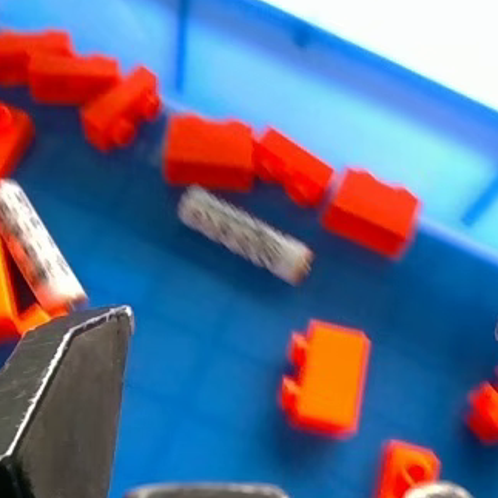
**how long the battery at pixel (222, 222) in real life**
about 2.0 inches

**Length of the small orange block at pixel (321, 400) (longest side)?**
about 1.3 inches

**will need to grip the small orange block at pixel (321, 400), how wide is it**
about 0.8 inches

**Edge to edge, how wide is the battery at pixel (222, 222)?**
about 0.5 inches

**Give the depth of the battery at pixel (222, 222) relative to the camera.**
about 8.2 inches

